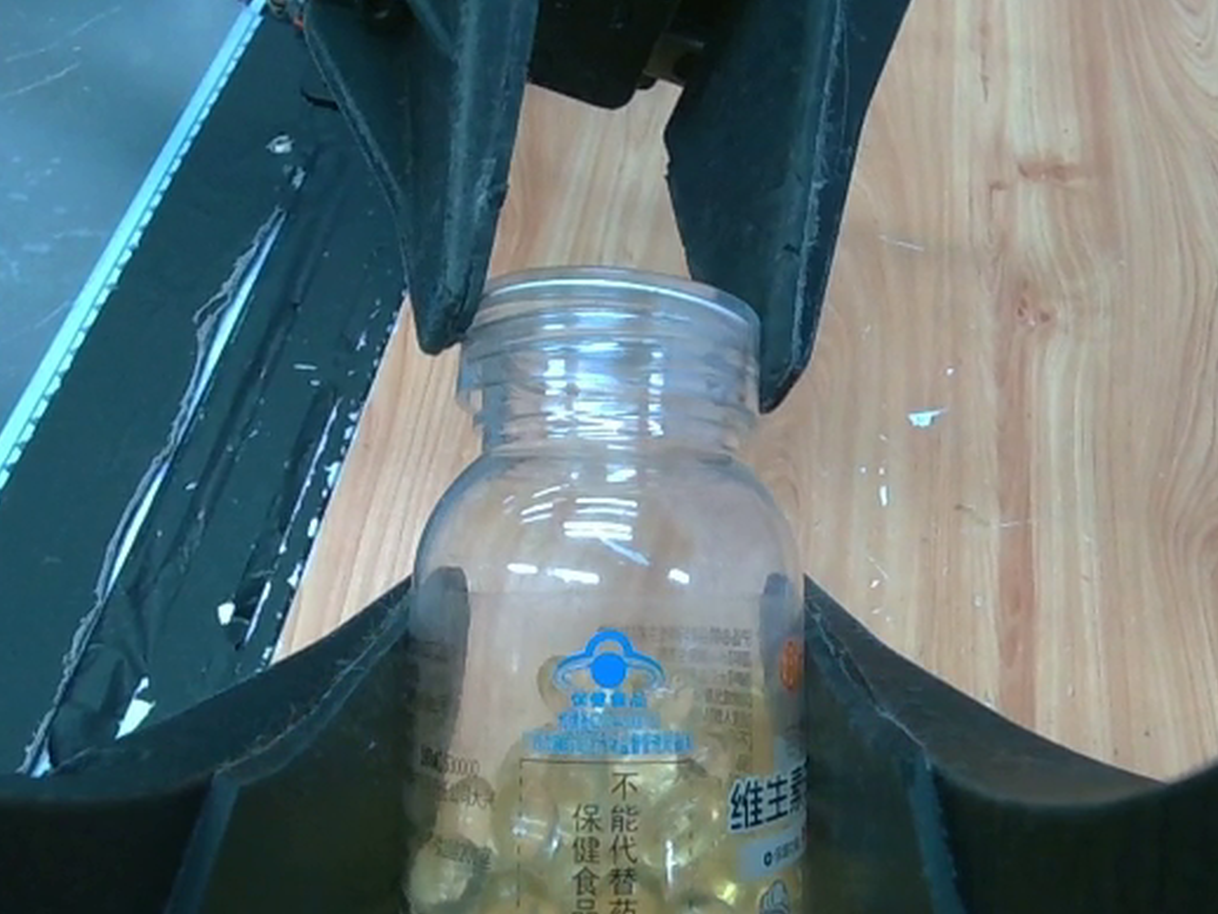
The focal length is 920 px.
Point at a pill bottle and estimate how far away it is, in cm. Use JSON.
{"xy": [605, 785], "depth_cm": 9.2}
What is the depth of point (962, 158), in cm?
45.2
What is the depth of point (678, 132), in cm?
17.3
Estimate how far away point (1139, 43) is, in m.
0.502
